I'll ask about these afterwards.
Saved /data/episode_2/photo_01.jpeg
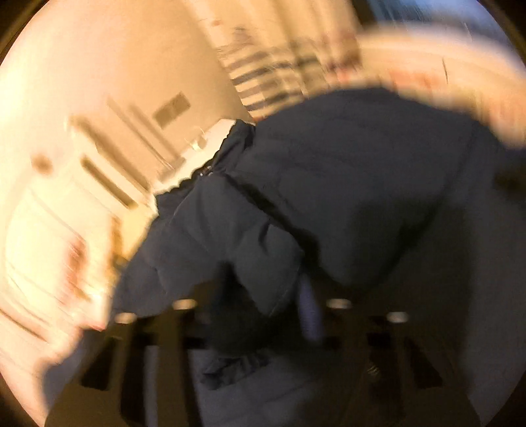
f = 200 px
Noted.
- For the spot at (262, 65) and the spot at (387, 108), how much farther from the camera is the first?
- 39.7 cm
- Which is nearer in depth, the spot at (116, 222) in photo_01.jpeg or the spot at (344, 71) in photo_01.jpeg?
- the spot at (344, 71) in photo_01.jpeg
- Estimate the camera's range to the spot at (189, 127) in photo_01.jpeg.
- 88.4 cm
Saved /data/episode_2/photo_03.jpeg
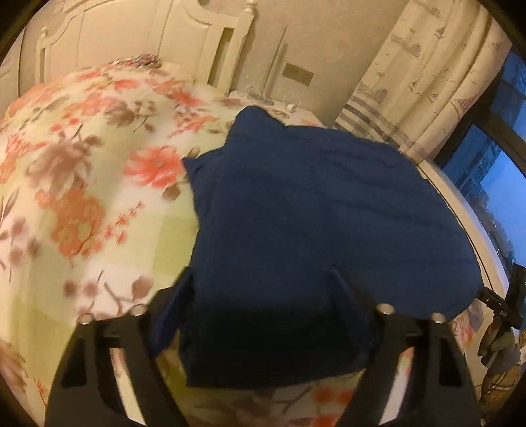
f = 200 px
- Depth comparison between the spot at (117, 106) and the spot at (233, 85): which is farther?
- the spot at (233, 85)
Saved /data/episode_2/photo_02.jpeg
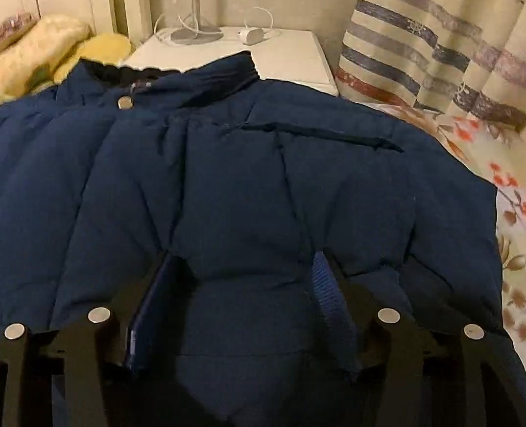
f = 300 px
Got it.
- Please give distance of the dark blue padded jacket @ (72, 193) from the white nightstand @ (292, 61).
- 66.3 cm
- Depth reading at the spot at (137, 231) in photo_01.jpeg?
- 70.8 cm
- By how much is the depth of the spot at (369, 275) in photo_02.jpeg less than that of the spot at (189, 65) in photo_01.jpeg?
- 59.2 cm
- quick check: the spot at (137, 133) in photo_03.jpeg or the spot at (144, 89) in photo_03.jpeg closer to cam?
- the spot at (137, 133) in photo_03.jpeg
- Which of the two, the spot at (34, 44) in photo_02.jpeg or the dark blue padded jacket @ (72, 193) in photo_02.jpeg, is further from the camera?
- the spot at (34, 44) in photo_02.jpeg
